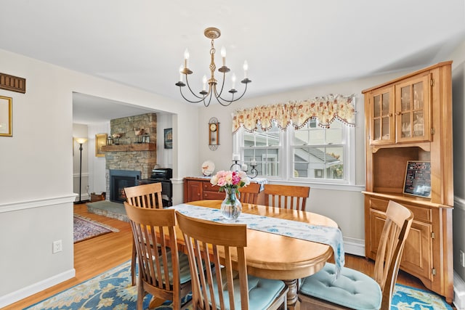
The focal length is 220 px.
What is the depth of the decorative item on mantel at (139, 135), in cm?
530.5
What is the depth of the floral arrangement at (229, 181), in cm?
179.7
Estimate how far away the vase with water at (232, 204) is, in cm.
184.1
